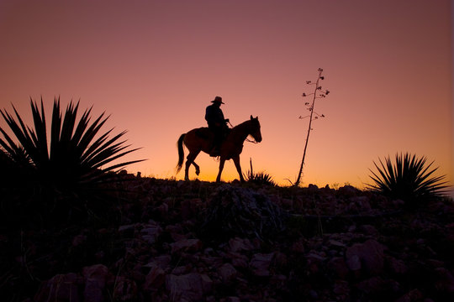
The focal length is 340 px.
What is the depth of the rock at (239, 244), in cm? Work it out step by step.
Opposite edges: (229, 247), (252, 245)
Physical size: about 28.8 cm
Apparent size = sqrt((252 - 229)^2 + (247 - 245)^2) = 23 px
Distance = focal length * physical size / apparent size = 340 * 28.8 / 23 = 425.7 cm
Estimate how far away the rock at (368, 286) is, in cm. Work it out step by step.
Opposite edges: (357, 288), (383, 282)
Physical size: about 26.5 cm
Apparent size = sqrt((383 - 357)^2 + (288 - 282)^2) = 27 px
Distance = focal length * physical size / apparent size = 340 * 26.5 / 27 = 333.7 cm
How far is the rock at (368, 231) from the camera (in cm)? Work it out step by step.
Opposite edges: (358, 228), (378, 232)
Physical size: about 30.1 cm
Apparent size = sqrt((378 - 358)^2 + (232 - 228)^2) = 20 px
Distance = focal length * physical size / apparent size = 340 * 30.1 / 20 = 511.7 cm
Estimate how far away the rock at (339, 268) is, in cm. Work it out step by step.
Opposite edges: (338, 257), (338, 278)
Physical size: about 22.7 cm
Apparent size = 278 - 257 = 21 px
Distance = focal length * physical size / apparent size = 340 * 22.7 / 21 = 367.5 cm
